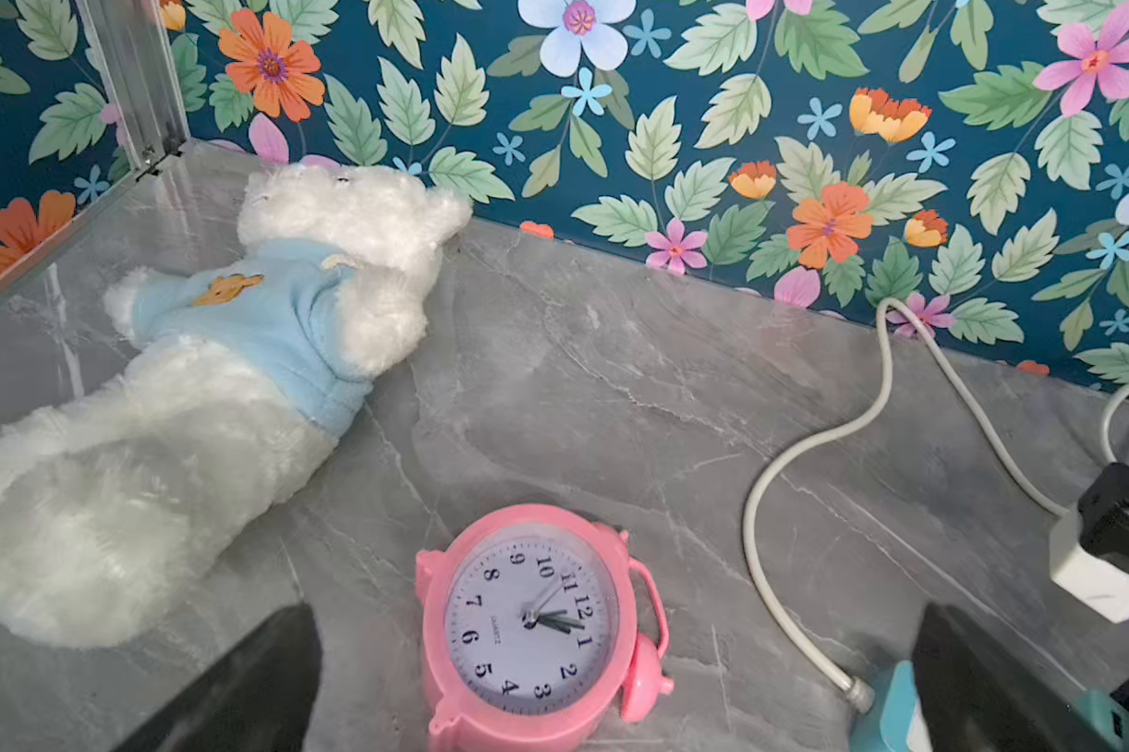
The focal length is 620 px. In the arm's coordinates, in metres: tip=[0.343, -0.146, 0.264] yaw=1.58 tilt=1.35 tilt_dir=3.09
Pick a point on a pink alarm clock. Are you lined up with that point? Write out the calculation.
Pink alarm clock: at (530, 632)
Going straight down, the gripper lands: below the picture
Offset right in the picture ~ 0.009 m
Offset up in the picture ~ 0.087 m
Picture right, in the arm's axes = (cos(yaw), sin(yaw)) = (cos(1.58), sin(1.58)) = (-0.009, 1.000)
Picture up, in the arm's axes = (-sin(yaw), cos(yaw)) = (-1.000, -0.009)
Move = offset right * picture right + offset up * picture up = 0.009 * (-0.009, 1.000) + 0.087 * (-1.000, -0.009) = (-0.087, 0.008) m
Target = tip + move = (0.343, -0.146) + (-0.087, 0.008) = (0.256, -0.138) m
Distance to move = sqrt((-0.087)**2 + 0.008**2) = 0.087 m
Lined up (within 0.02 m)? 0.087 >= 0.02, so no
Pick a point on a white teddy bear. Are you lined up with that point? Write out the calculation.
White teddy bear: at (202, 382)
Going straight down, the gripper lands: below the picture
Offset right in the picture ~ -0.161 m
Offset up in the picture ~ 0.153 m
Picture right, in the arm's axes = (cos(yaw), sin(yaw)) = (cos(1.58), sin(1.58)) = (-0.009, 1.000)
Picture up, in the arm's axes = (-sin(yaw), cos(yaw)) = (-1.000, -0.009)
Move = offset right * picture right + offset up * picture up = -0.161 * (-0.009, 1.000) + 0.153 * (-1.000, -0.009) = (-0.152, -0.162) m
Target = tip + move = (0.343, -0.146) + (-0.152, -0.162) = (0.191, -0.308) m
Distance to move = sqrt((-0.152)**2 + (-0.162)**2) = 0.222 m
Lined up (within 0.02 m)? 0.222 >= 0.02, so no
